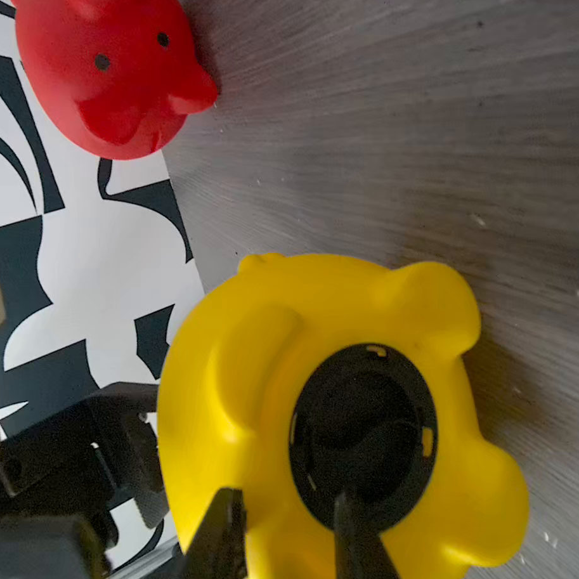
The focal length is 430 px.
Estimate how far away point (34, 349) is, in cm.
55.6
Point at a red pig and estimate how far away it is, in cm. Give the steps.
Position in the image: (118, 79)
Edges: (30, 82), (186, 17)
Size in pixels = √((186 - 30)² + (82 - 17)²) = 169 px
Real size ≈ 9.6 cm
Depth = focal length · real size / size in pixels = 430 · 9.6 / 169 = 24.4 cm
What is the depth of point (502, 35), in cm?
9.7
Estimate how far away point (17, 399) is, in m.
0.562
